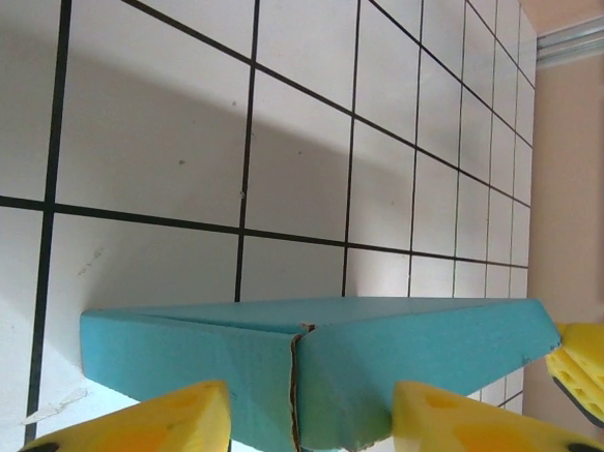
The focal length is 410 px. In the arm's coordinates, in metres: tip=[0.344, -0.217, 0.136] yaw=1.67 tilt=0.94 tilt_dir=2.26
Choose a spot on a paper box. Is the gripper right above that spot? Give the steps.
Paper box: at (311, 369)
Spot straight below the gripper: (307, 399)
Gap right in the image: about -0.006 m
Gap up in the image: about 0.010 m
Image right, in the arm's axes = (cos(yaw), sin(yaw)) = (cos(1.67), sin(1.67)) = (-0.099, 0.995)
Image up, in the arm's axes = (-sin(yaw), cos(yaw)) = (-0.995, -0.099)
Move = gap right * image right + gap up * image up = -0.006 * (-0.099, 0.995) + 0.010 * (-0.995, -0.099) = (-0.009, -0.007) m
Target = tip + move = (0.344, -0.217) + (-0.009, -0.007) = (0.335, -0.224) m
Distance to move = sqrt((-0.009)^2 + (-0.007)^2) = 0.011 m
Lined up (within 0.02 m)? 0.011 < 0.02, so yes
